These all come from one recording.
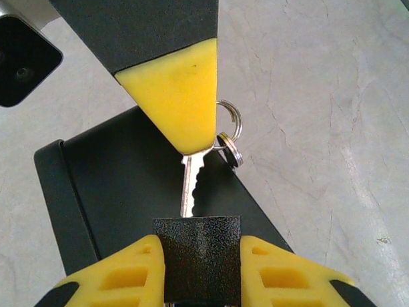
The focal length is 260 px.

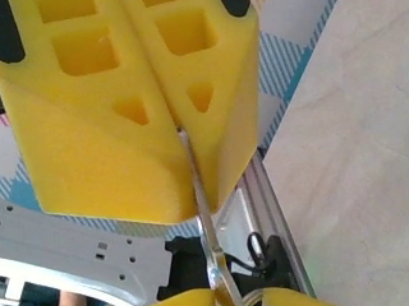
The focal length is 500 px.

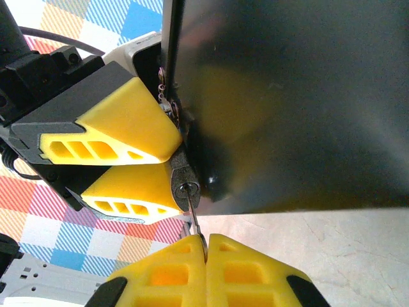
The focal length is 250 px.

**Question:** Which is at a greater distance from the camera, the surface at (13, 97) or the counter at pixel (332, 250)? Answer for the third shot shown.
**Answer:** That would be the counter at pixel (332, 250).

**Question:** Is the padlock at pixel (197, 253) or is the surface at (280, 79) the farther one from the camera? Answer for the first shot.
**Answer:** The surface at (280, 79) is more distant.

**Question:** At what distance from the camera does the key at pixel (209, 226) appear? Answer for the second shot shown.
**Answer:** It's about 8.7 cm away.

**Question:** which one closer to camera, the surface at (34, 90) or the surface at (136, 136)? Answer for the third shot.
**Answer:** I'd say the surface at (136, 136).

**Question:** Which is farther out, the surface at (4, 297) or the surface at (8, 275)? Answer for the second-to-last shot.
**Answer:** Looks like the surface at (4, 297).

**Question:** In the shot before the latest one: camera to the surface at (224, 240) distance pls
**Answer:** Looks like 81.5 cm.

